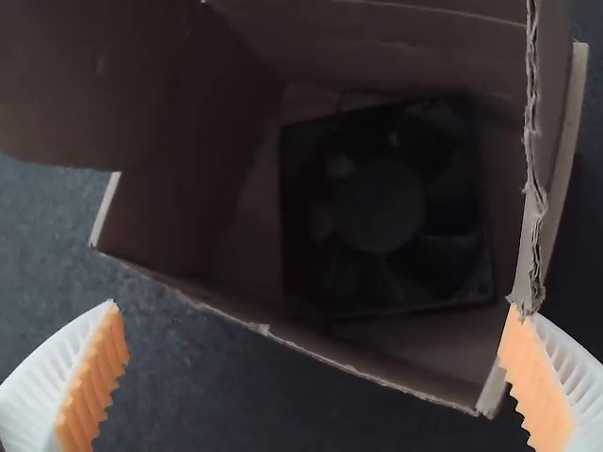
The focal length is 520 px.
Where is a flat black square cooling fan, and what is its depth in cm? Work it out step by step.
Pixel: (386, 208)
Edges: (282, 222), (479, 198)
Span in the image = √((479 − 282)² + (222 − 198)²) = 198 px
Physical span ≈ 10.1 cm
Distance from the camera = focal length × physical span / span in the image = 520 × 10.1 / 198 = 26.5 cm
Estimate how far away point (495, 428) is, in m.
0.208
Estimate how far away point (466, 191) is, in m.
0.235
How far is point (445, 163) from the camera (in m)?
0.242
